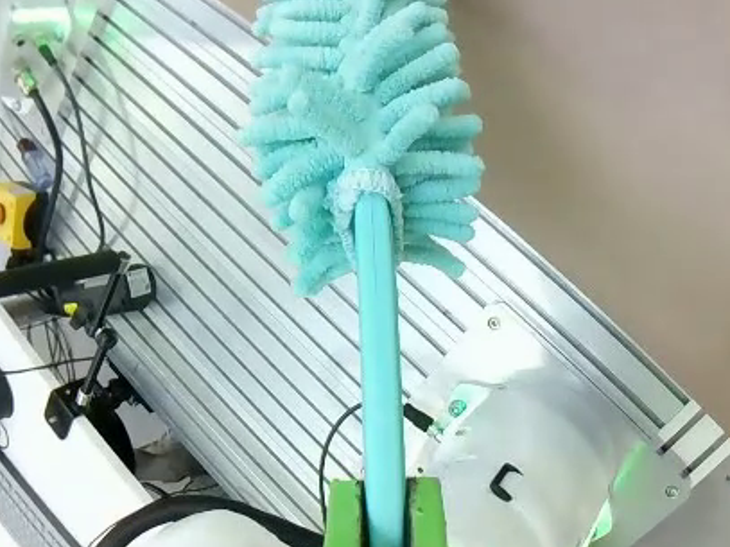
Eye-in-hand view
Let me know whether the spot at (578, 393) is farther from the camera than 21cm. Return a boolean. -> true
